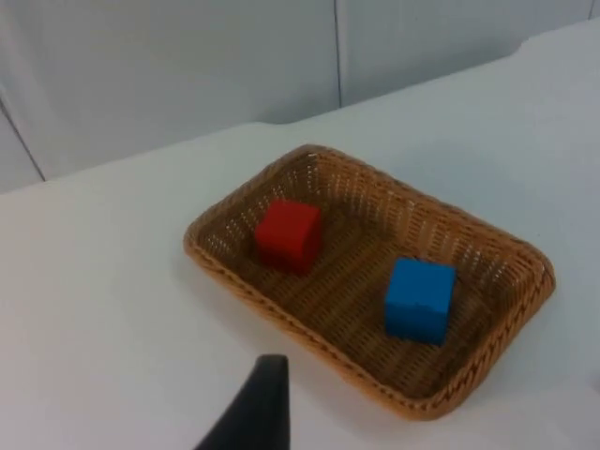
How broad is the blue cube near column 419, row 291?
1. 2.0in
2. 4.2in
1
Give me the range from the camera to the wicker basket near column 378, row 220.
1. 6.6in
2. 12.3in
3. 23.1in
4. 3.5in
3
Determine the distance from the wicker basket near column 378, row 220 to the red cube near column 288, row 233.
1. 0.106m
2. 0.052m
1
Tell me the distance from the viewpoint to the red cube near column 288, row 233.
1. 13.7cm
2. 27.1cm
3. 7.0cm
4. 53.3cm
4
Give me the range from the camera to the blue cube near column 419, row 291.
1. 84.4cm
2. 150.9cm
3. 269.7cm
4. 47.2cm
4
